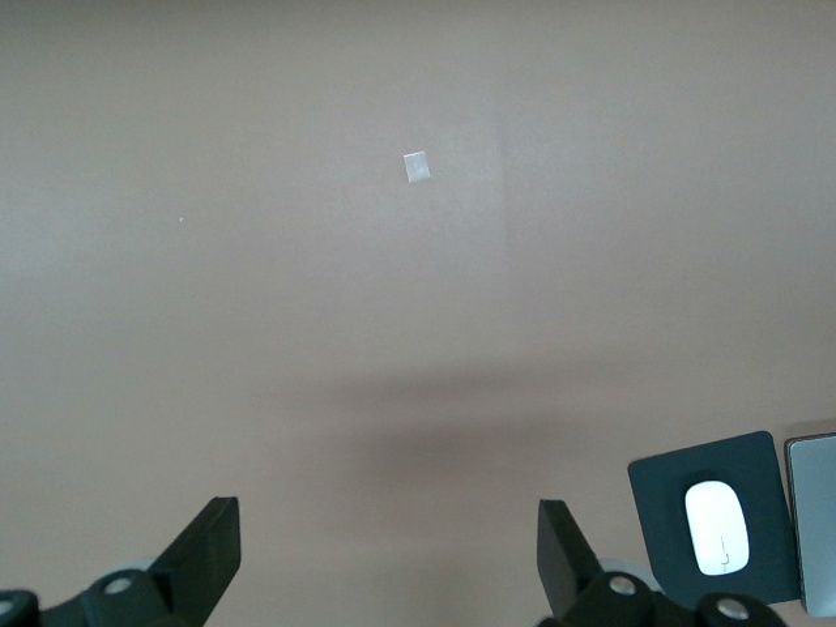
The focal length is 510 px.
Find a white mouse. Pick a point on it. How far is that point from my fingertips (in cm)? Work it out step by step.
Where the fingertips would meet: at (390, 510), depth ≈ 16.4 cm
White mouse: at (717, 527), depth ≈ 56.0 cm
Forward = object depth - fingertip depth = 56.0 - 16.4 = 39.6 cm
Right of the fingertips ≈ 34.1 cm
Down from the fingertips ≈ 17.0 cm
Straight-line distance = √(forward² + right² + down²) = √(39.6² + 34.1² + 17.0²) = 55.0 cm
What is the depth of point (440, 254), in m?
0.565
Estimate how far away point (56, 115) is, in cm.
58.0
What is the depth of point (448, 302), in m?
0.570
